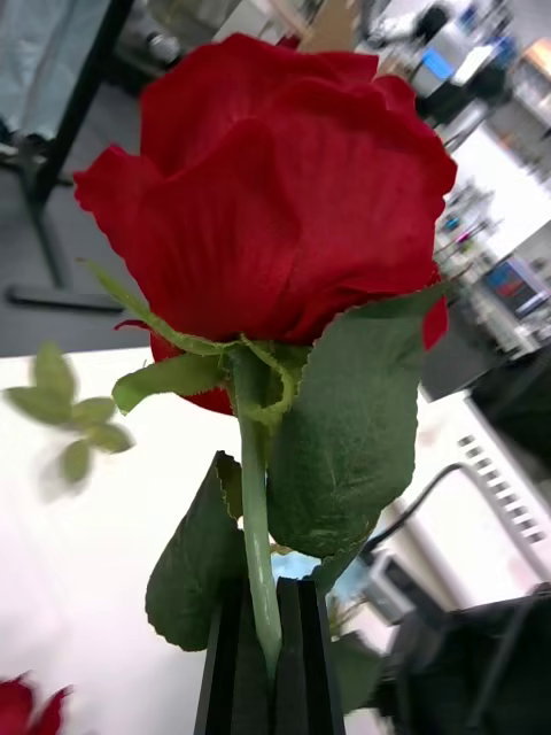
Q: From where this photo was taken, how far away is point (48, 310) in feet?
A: 4.8
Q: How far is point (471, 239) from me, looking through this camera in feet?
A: 9.1
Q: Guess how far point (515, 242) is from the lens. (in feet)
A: 8.7
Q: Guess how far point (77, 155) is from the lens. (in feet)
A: 7.0
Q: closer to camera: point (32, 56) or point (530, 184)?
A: point (32, 56)
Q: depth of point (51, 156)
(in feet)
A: 5.4
